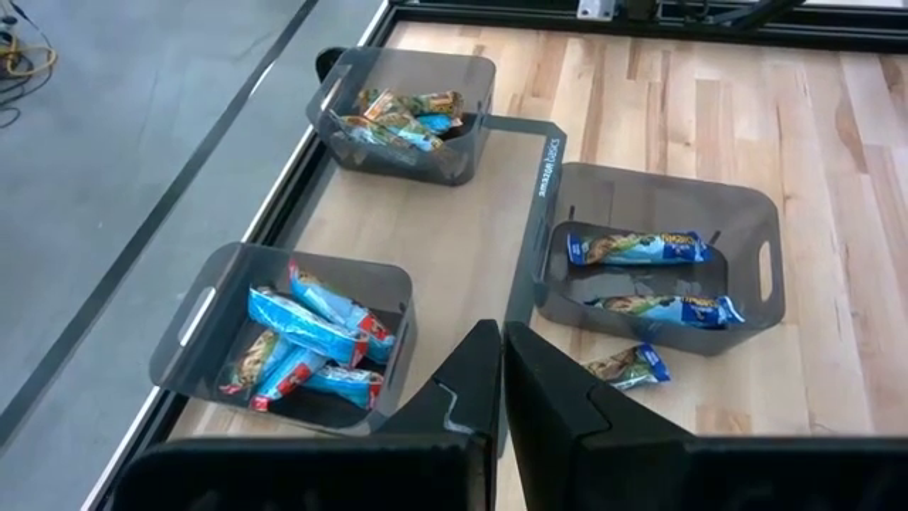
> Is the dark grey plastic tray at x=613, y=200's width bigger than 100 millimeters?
Yes
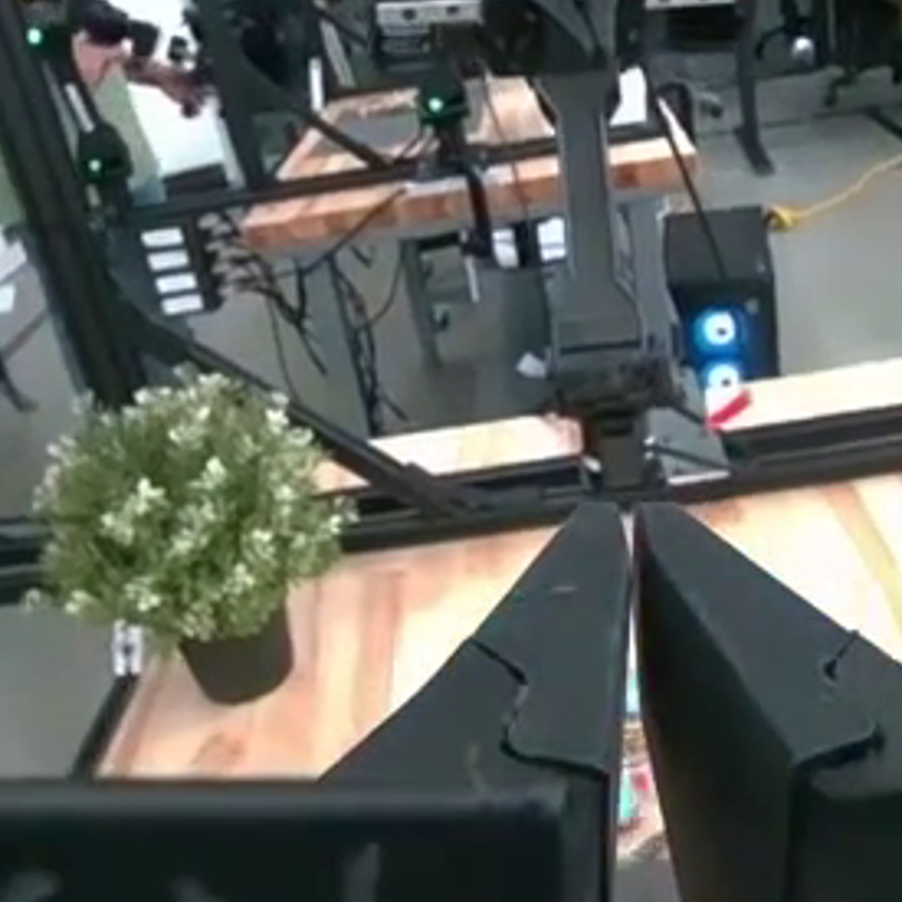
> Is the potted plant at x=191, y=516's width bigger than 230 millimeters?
No
